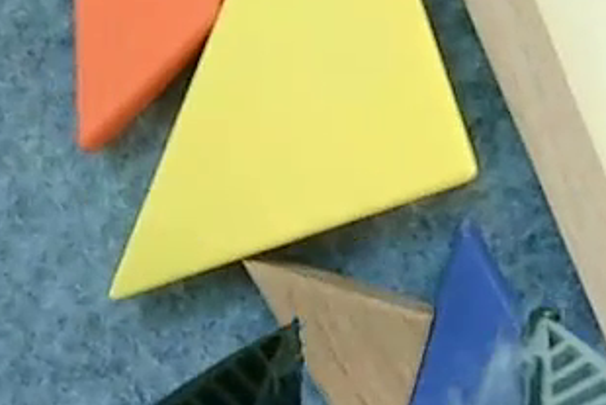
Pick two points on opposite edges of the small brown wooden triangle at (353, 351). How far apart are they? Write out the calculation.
Real size ≈ 2.4 cm
Edges: (310, 378), (427, 307)
Size in the image = √((427 − 310)² + (378 − 307)²) = 137 px
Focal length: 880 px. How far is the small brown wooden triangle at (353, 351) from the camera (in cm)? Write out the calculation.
Depth = focal length × real size / size in the image = 880 × 2.4 / 137 = 15.4 cm
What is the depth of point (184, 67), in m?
0.155
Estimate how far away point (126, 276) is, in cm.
15.6
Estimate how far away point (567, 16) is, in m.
0.140
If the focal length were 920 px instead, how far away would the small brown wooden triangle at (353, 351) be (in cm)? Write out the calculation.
Depth = focal length × real size / size in the image = 920 × 2.4 / 137 = 16.1 cm
